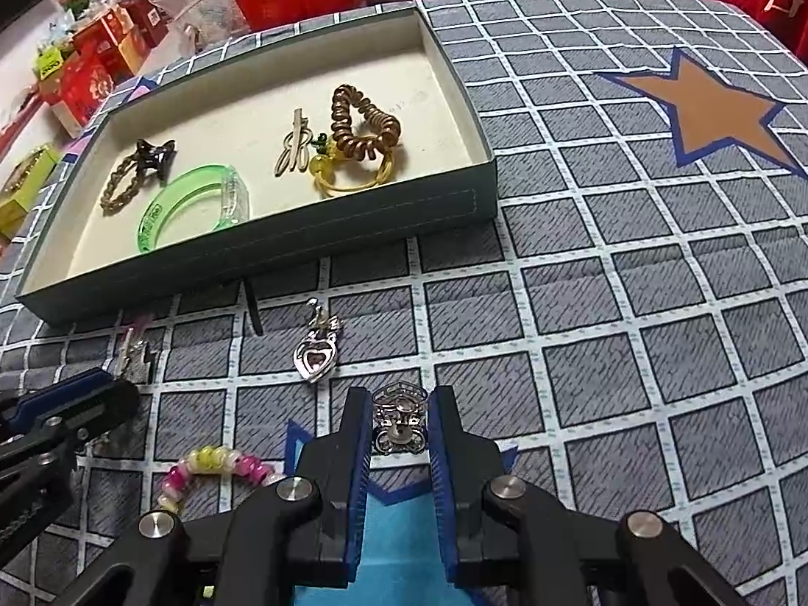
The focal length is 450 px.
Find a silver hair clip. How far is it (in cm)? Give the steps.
Position in the image: (316, 356)
Endpoints: (308, 381), (327, 314)
Size in pixels = sqrt((327 - 308)^2 + (381 - 314)^2) = 70 px
Actual size: about 3.0 cm
Depth = focal length * actual size / size in pixels = 450 * 3.0 / 70 = 19.3 cm
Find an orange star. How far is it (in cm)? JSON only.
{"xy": [712, 116], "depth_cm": 23.1}
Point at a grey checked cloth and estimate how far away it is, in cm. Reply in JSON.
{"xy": [741, 349], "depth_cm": 15.0}
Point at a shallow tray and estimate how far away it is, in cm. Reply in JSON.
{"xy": [230, 113], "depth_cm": 32.4}
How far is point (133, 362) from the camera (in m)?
0.21
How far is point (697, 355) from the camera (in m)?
0.15
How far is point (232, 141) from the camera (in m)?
0.30
